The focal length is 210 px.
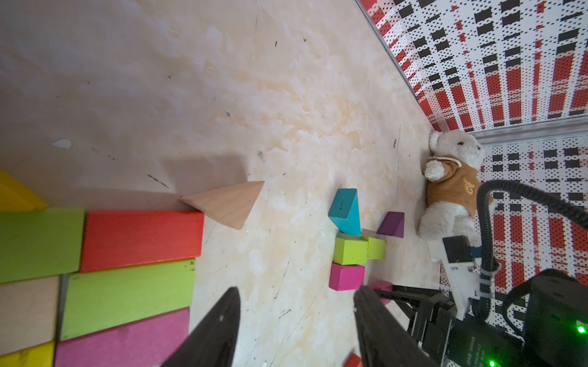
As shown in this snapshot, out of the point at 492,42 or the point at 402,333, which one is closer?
the point at 402,333

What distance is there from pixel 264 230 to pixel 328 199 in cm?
10.1

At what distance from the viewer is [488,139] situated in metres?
0.632

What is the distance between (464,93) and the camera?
53.3 centimetres

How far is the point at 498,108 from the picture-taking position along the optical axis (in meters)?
0.550

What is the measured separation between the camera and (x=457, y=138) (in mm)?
535

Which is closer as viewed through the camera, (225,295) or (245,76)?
(225,295)

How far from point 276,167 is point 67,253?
15.0 cm

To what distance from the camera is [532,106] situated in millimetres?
517

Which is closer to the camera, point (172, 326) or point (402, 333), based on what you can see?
point (402, 333)

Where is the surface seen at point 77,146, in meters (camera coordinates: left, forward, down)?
(0.123, 0.115, -0.018)

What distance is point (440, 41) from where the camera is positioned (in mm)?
427

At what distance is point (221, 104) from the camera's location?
173mm

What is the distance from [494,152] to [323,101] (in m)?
0.678

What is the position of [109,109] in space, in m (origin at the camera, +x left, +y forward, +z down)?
(0.114, 0.125, -0.041)

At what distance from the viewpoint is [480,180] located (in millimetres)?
638

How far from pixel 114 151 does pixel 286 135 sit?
141mm

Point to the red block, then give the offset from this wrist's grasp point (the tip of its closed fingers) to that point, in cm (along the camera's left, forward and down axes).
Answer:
(140,239), offset (9.3, 2.6, -1.9)
